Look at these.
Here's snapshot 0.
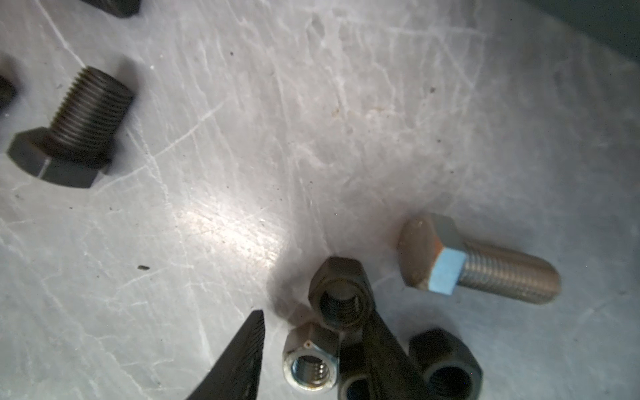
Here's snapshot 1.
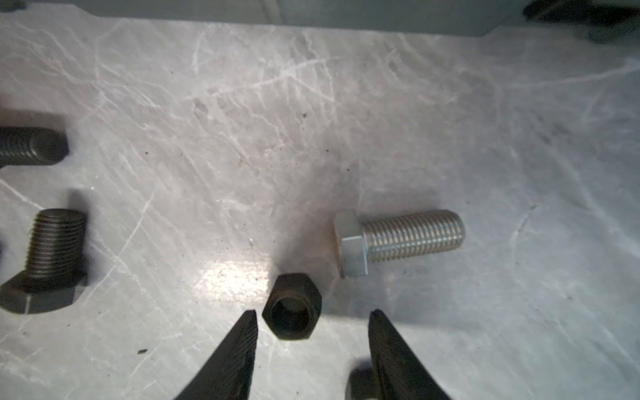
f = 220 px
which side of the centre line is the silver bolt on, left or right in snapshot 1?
right
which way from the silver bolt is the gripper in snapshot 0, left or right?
left
